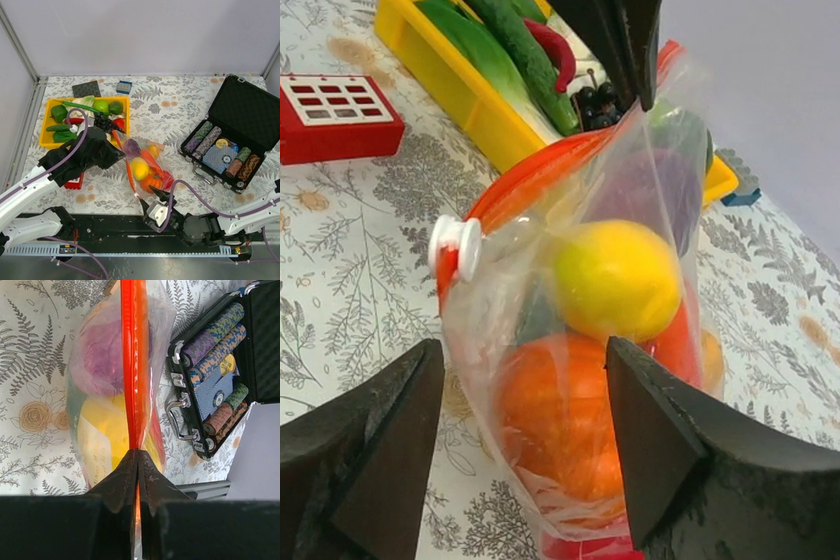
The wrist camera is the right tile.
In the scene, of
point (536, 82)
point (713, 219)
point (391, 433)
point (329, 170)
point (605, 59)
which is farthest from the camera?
point (713, 219)

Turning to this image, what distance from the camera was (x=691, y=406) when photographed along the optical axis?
0.314 ft

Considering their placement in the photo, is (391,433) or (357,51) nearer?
(391,433)

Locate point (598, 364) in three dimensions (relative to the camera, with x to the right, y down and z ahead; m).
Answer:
(0.013, 0.030, 0.191)

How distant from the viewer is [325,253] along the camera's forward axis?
348 mm

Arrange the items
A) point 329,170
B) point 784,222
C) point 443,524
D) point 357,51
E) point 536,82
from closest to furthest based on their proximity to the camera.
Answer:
1. point 443,524
2. point 329,170
3. point 536,82
4. point 357,51
5. point 784,222

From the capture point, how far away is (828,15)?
0.669 metres

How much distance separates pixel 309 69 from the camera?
1.499ft

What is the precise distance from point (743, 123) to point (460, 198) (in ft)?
1.630

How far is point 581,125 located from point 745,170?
284 mm

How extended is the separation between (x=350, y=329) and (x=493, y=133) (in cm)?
23.4

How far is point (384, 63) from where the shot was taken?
0.517 m

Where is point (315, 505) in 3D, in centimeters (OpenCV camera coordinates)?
(-2.9, 2.7, 6.0)

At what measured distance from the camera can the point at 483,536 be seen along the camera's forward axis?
0.938 feet

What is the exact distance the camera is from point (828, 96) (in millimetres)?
698

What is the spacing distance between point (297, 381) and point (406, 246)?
0.435 ft

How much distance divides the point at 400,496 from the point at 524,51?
45.7 cm

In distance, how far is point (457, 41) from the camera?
0.476 metres

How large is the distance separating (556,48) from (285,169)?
0.886 feet

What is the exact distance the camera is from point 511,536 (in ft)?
0.963

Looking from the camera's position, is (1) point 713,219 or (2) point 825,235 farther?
(2) point 825,235

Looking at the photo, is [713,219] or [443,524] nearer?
[443,524]

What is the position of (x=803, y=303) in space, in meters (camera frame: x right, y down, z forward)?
(0.280, 0.026, 0.627)
